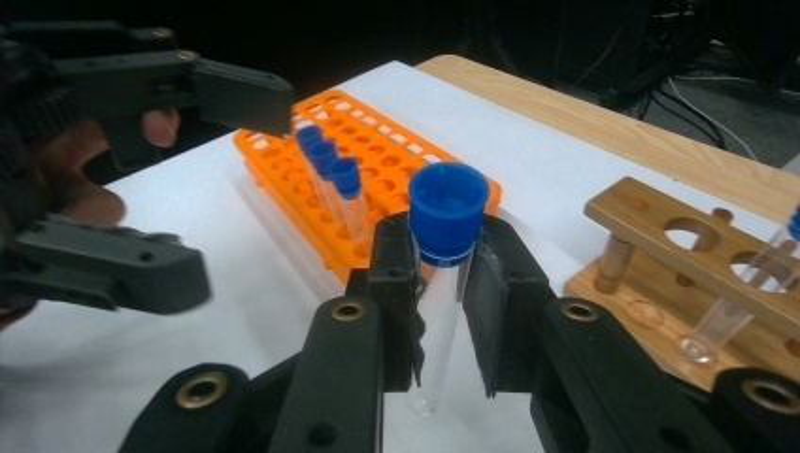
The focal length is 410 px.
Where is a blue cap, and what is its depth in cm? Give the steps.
Pixel: (448, 187)
Opposite edges: (449, 163), (449, 259)
Span in pixels = 259 - 163 = 96 px
Real span ≈ 1.7 cm
Distance from the camera = focal length · real span / span in pixels = 410 · 1.7 / 96 = 7.3 cm
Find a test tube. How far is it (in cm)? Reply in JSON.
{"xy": [768, 274], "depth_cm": 16.8}
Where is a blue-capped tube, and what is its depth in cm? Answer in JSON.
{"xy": [346, 174], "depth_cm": 21.2}
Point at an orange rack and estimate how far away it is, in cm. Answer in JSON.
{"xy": [389, 150], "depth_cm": 34.1}
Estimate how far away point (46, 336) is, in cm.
31.0
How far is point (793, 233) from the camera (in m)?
0.157
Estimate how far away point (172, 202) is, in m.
0.412
